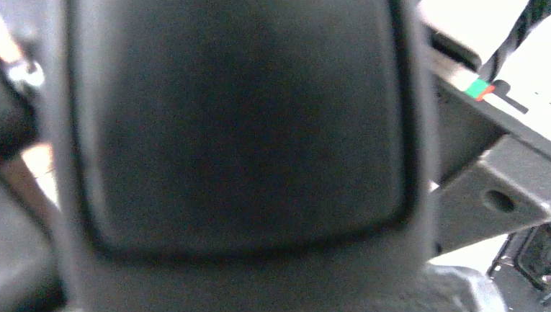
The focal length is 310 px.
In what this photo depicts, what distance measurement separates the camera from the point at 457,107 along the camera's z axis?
8.8 centimetres

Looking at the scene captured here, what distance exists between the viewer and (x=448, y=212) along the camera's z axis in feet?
0.318

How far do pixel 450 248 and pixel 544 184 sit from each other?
0.038 meters

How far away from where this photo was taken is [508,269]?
0.368m

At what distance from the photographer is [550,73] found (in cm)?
56.1

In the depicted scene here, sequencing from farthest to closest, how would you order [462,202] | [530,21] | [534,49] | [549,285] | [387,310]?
1. [534,49]
2. [549,285]
3. [530,21]
4. [462,202]
5. [387,310]

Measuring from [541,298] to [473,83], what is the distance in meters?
0.411

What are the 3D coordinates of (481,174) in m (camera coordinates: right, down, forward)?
(0.054, 0.005, 0.081)

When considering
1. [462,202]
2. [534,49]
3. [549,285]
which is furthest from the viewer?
[534,49]

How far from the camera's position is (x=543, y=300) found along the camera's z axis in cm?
35.6

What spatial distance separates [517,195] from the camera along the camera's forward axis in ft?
0.254

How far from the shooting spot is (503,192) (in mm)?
80

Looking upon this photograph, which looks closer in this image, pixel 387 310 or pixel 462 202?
pixel 387 310

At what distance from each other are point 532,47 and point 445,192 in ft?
2.154

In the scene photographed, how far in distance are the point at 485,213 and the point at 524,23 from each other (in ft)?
0.321

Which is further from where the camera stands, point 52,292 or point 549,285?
point 549,285

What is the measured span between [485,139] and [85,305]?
9.9 centimetres

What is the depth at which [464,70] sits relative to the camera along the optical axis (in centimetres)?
9.2

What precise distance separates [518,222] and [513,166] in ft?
0.051

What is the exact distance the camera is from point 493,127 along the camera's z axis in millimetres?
84

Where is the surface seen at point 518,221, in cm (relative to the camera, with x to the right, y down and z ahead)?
(6.4, 1.7, 8.1)

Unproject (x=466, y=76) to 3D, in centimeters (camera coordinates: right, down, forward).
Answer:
(5.5, -2.3, 9.0)
